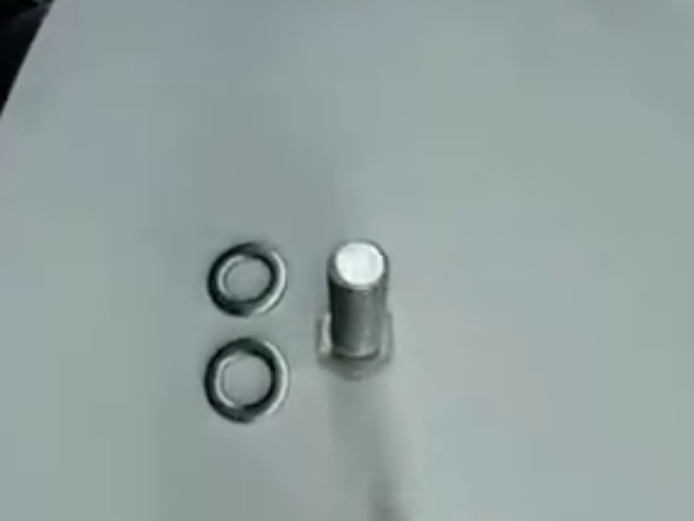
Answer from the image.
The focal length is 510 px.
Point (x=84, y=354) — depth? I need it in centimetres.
Roughly 21cm from the viewpoint.

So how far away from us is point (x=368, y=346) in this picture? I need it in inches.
8in from the camera.

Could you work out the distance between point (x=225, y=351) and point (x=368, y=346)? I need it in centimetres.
Around 6cm.

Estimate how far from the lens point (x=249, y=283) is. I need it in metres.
0.23m, roughly.

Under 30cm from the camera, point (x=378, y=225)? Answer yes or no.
yes

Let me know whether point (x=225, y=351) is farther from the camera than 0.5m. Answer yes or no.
no

